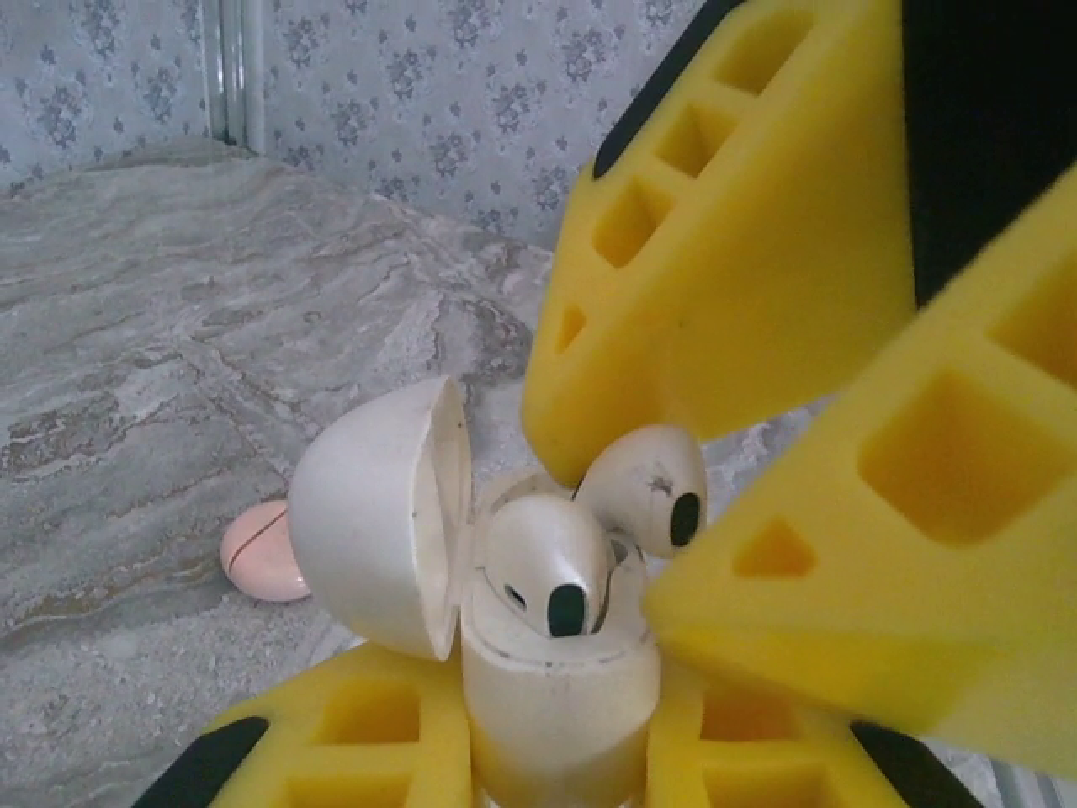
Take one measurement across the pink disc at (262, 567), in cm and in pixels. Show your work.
Physical size ≈ 4.2 cm
Opposite edges: (248, 511), (272, 602)
Apparent size = sqrt((272 - 248)^2 + (602 - 511)^2) = 94 px
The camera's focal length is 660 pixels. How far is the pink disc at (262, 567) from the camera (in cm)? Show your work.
Depth = focal length * physical size / apparent size = 660 * 4.2 / 94 = 29.5 cm
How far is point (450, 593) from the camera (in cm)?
6.5
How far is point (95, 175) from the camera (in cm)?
54.0
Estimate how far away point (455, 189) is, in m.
0.691
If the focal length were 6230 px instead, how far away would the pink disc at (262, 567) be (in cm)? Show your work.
Depth = focal length * physical size / apparent size = 6230 * 4.2 / 94 = 278.4 cm
